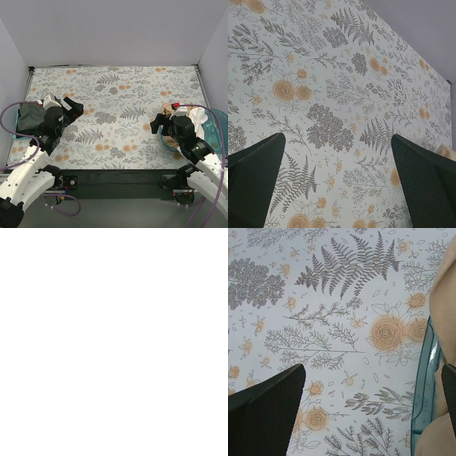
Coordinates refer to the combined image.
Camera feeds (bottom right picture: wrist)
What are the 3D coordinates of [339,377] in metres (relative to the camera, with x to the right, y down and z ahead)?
(-0.002, 0.046, 0.313)

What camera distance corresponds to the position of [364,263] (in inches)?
13.07

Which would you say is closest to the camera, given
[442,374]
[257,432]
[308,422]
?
[257,432]

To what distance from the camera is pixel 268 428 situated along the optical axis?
0.10 meters

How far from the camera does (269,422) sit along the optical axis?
106 mm

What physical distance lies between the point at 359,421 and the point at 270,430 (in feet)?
0.66

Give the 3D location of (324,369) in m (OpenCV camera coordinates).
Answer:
(-0.022, 0.036, 0.323)

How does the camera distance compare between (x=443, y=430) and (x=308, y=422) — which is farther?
(x=308, y=422)

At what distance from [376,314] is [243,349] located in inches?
8.25

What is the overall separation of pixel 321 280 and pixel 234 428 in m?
0.30

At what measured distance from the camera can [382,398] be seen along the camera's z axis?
286mm

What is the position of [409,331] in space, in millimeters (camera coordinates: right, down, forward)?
(83, -14, 289)

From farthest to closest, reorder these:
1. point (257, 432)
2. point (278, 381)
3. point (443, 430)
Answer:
1. point (443, 430)
2. point (278, 381)
3. point (257, 432)

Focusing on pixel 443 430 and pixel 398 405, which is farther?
pixel 398 405

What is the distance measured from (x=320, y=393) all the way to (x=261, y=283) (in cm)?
20.2

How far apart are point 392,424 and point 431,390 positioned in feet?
0.33

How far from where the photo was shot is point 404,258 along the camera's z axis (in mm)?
310

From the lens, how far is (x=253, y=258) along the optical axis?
1.358 ft

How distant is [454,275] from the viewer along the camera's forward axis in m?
0.17

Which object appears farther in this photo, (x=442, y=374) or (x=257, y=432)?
(x=442, y=374)

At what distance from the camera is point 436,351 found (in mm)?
193

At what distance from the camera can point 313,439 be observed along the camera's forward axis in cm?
31.0

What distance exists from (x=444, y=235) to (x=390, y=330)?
0.14 m
